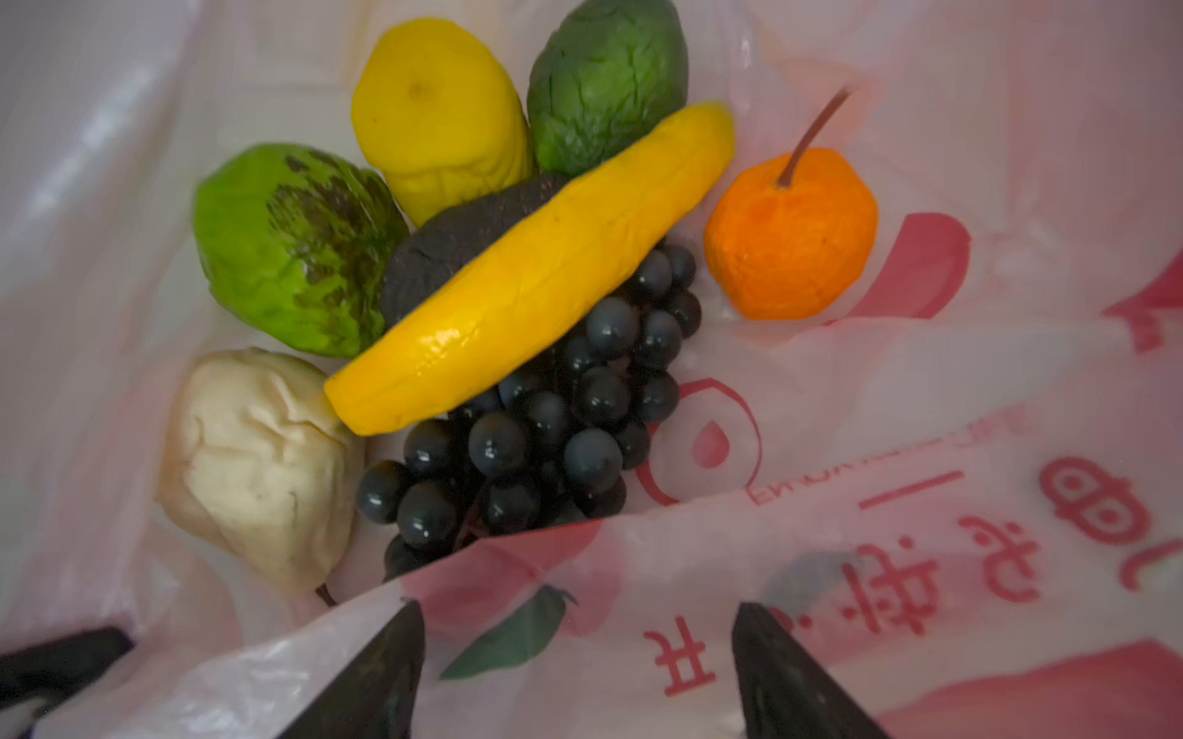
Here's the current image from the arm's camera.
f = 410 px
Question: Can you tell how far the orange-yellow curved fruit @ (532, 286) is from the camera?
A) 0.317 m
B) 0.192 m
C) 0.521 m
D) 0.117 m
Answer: D) 0.117 m

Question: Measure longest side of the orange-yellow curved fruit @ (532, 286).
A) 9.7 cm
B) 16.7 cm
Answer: B) 16.7 cm

